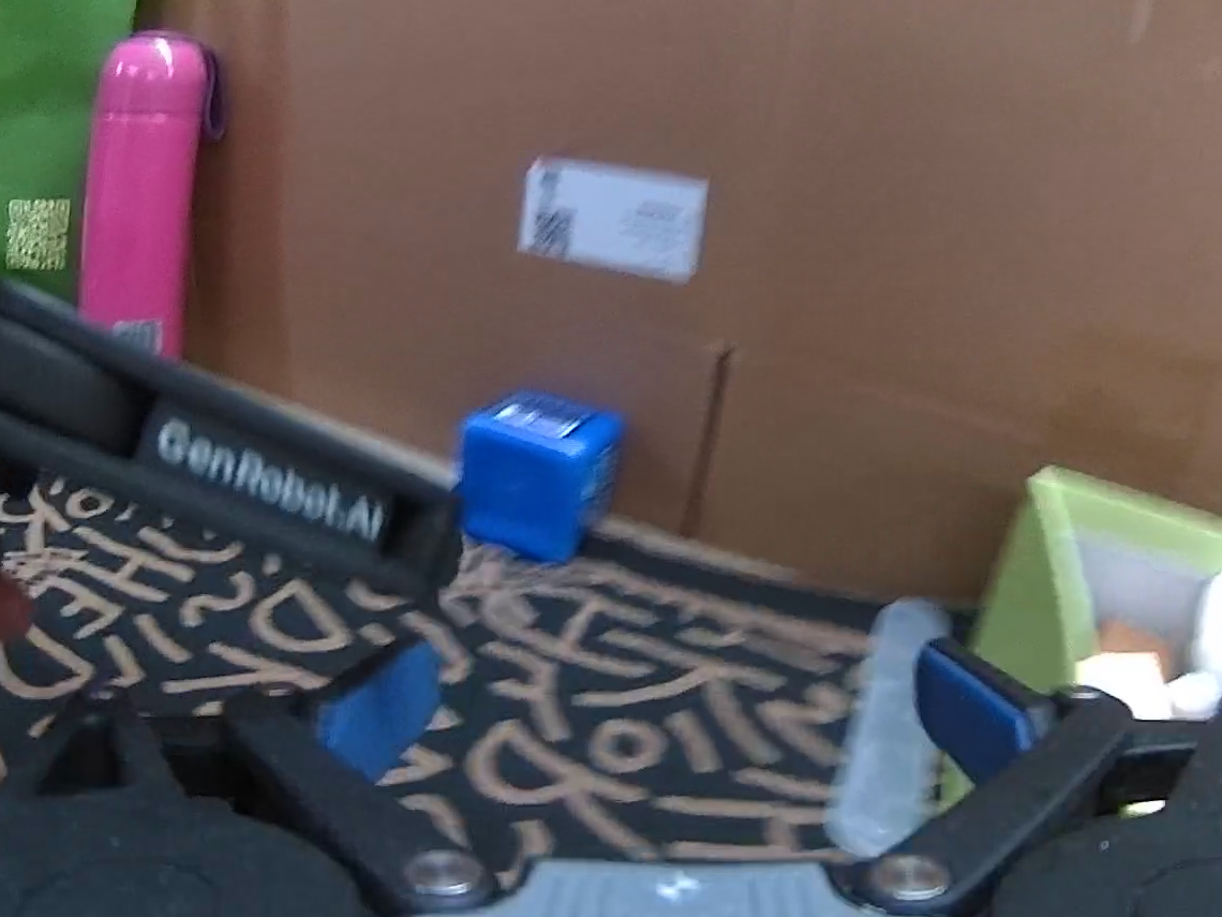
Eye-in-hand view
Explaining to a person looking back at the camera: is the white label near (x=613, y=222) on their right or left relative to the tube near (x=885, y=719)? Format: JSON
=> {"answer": "right"}
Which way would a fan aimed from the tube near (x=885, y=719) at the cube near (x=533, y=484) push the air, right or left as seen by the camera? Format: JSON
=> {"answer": "left"}
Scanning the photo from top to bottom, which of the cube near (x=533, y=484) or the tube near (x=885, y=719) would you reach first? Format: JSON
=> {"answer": "the cube"}
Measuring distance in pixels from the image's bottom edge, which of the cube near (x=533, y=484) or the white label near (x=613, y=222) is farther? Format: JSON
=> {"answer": "the white label"}
